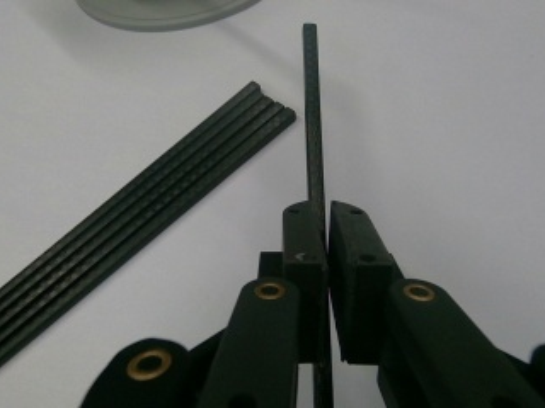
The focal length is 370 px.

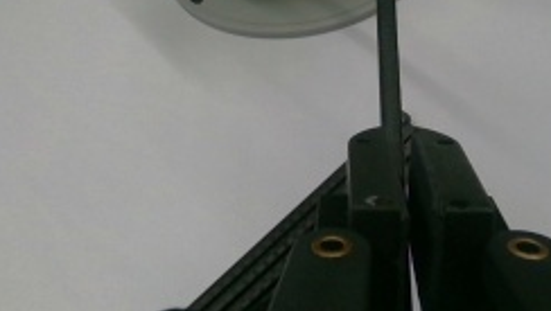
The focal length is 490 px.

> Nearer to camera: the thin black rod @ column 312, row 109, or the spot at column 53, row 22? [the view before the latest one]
Of the thin black rod @ column 312, row 109 and the spot at column 53, row 22, the one in front from the camera's view is the thin black rod @ column 312, row 109.
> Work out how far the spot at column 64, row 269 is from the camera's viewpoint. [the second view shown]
The photo places the spot at column 64, row 269 at a depth of 8.3 inches.
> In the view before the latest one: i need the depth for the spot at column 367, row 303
The camera is separated from the spot at column 367, row 303 by 2.9 inches.
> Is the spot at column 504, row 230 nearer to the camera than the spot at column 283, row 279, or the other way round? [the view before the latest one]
Of the spot at column 283, row 279 and the spot at column 504, row 230, the one in front from the camera's view is the spot at column 283, row 279.
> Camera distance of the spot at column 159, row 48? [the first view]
The spot at column 159, row 48 is at a depth of 8.7 inches.
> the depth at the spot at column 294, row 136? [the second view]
The spot at column 294, row 136 sits 8.7 inches from the camera.
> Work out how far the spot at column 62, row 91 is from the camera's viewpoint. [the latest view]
The depth at the spot at column 62, row 91 is 10.4 inches.
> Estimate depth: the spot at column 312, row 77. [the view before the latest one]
From the lens, the spot at column 312, row 77 is about 5.4 inches away.
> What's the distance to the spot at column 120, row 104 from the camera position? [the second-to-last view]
Along the camera's viewing axis, the spot at column 120, row 104 is 8.0 inches out.
